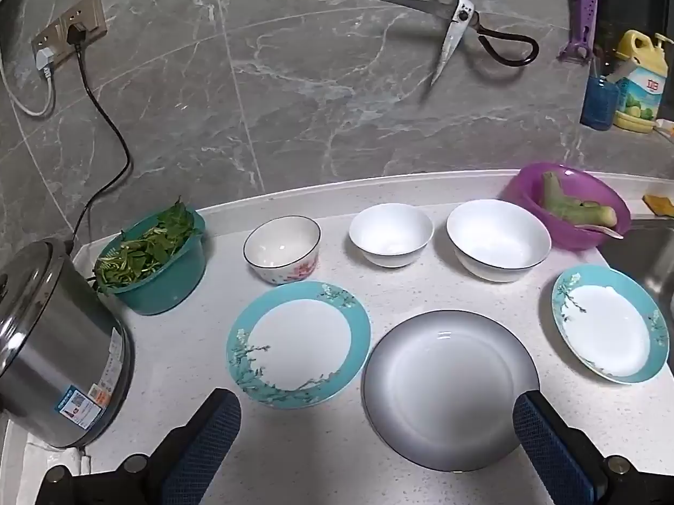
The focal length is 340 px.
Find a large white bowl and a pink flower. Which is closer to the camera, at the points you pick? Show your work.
Large white bowl: at (498, 240), depth ≈ 53.2 cm
Pink flower: at (302, 269), depth ≈ 45.7 cm
Compare the depths: 45.7 < 53.2
Answer: pink flower
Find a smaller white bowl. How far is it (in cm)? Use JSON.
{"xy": [390, 234], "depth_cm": 52.8}
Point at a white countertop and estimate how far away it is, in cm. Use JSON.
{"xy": [289, 492], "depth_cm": 30.4}
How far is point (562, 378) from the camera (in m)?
0.367
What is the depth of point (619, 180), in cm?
59.5
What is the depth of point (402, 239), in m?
0.526
